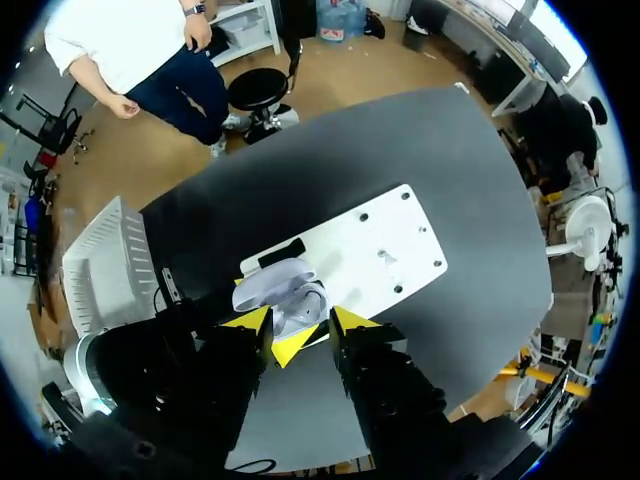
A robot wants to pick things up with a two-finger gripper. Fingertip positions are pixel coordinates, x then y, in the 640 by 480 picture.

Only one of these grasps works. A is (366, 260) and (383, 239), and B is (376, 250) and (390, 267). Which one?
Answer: B

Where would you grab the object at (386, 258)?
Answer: [[376, 266], [391, 250]]

